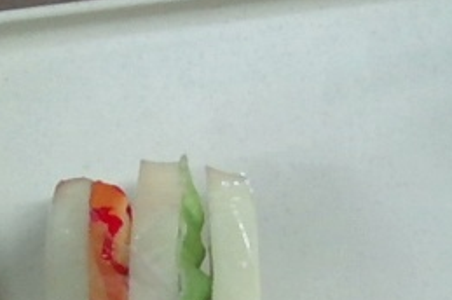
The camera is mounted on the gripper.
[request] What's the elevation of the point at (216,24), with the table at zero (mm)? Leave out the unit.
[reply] 0
